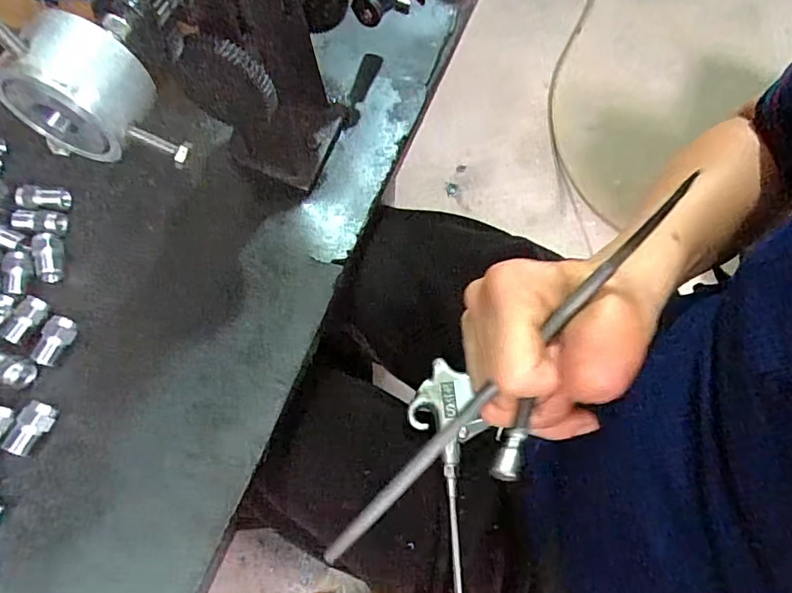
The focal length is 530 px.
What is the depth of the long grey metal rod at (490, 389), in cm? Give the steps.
Opposite edges: (698, 174), (326, 560)
Physical size: about 22.9 cm
Size in the image = sqrt((698 - 326)^2 + (560 - 174)^2) = 536 px
Distance from the camera = focal length * physical size / size in the image = 530 * 22.9 / 536 = 22.6 cm
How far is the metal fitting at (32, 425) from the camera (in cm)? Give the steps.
Opposite edges: (44, 403), (14, 455)
Physical size: about 3.4 cm
Size in the image = sqrt((44 - 14)^2 + (455 - 403)^2) = 60 px
Distance from the camera = focal length * physical size / size in the image = 530 * 3.4 / 60 = 30.0 cm
